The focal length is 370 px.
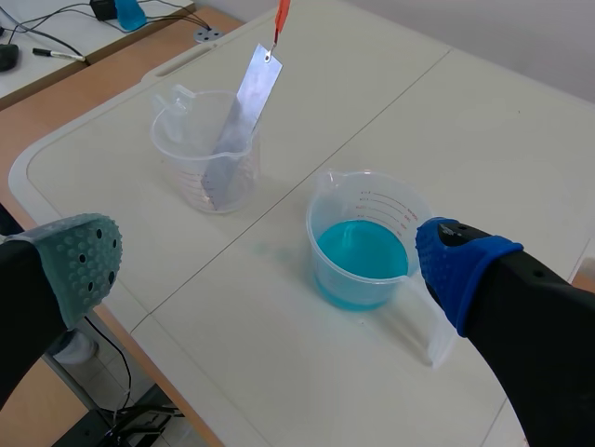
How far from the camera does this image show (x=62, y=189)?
0.380 metres

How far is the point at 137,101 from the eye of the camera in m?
0.449

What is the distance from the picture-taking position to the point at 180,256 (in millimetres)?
336

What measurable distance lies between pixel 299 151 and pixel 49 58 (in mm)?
813

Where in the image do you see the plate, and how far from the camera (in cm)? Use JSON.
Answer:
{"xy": [240, 116], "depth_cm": 32.1}

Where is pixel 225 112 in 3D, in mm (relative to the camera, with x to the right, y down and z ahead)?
(-76, -106, 355)

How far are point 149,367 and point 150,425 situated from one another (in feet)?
0.984

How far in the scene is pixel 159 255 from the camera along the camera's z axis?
1.104ft

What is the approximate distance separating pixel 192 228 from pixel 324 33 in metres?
0.366

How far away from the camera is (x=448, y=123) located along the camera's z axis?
42.9 centimetres

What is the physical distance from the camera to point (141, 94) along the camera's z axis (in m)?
0.456

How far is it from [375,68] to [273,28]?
0.565 feet

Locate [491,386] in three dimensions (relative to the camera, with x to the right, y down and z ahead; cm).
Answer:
(14.3, 12.6, 27.4)

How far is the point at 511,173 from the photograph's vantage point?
1.268 feet

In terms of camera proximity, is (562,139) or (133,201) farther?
(562,139)

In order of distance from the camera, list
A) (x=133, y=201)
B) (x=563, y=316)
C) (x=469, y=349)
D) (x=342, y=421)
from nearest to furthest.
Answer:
(x=563, y=316), (x=342, y=421), (x=469, y=349), (x=133, y=201)

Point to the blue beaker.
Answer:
(363,249)

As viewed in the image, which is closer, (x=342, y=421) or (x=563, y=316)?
(x=563, y=316)

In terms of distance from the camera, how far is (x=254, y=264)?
33.1cm
